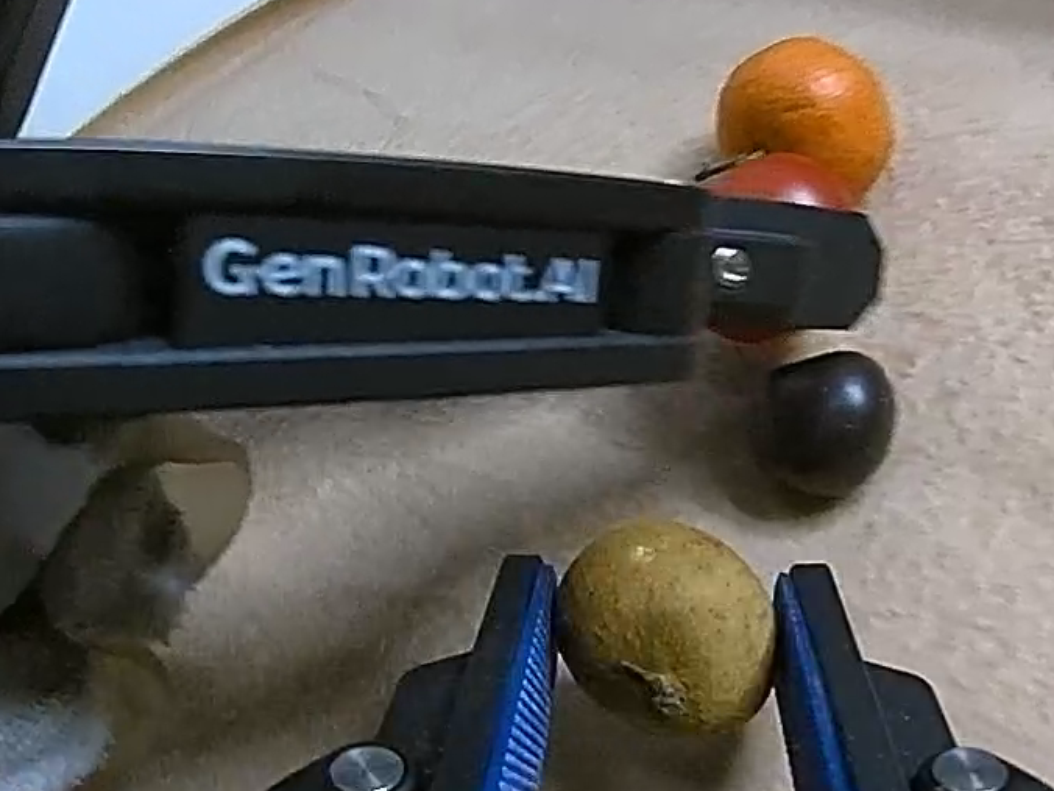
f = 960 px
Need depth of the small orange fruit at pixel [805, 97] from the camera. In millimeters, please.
About 182 millimeters.
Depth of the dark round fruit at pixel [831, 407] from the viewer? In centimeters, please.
Approximately 14.9 centimeters.
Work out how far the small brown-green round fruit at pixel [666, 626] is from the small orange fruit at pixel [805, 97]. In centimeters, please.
Around 11.4 centimeters, point to point.
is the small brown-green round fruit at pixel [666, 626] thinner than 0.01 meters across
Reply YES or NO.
NO
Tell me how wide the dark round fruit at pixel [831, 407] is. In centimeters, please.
I'd estimate 2.2 centimeters.
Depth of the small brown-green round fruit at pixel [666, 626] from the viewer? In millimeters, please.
That's 106 millimeters.
